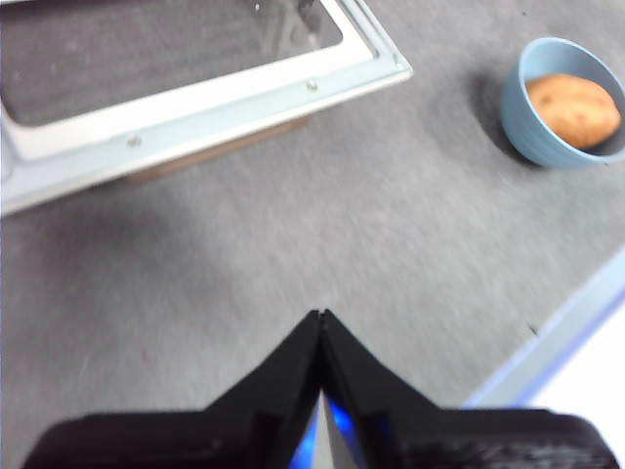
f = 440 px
Operator: Is the blue bowl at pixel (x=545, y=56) on the gripper's right or left side?
Robot: The answer is right.
Operator: Is the potato on the gripper's right or left side?
Robot: The answer is right.
Operator: How far does the potato lie from the point of view of this shot in cm?
Robot: About 36.5 centimetres.
Operator: From this vantage point, how far off is the blue bowl in cm?
Robot: About 40.0 centimetres from the camera.
Operator: What's the vertical misalignment between the gripper heading and the blue bowl, seen in the wrist cam in cm?
Robot: About 8.2 centimetres up.
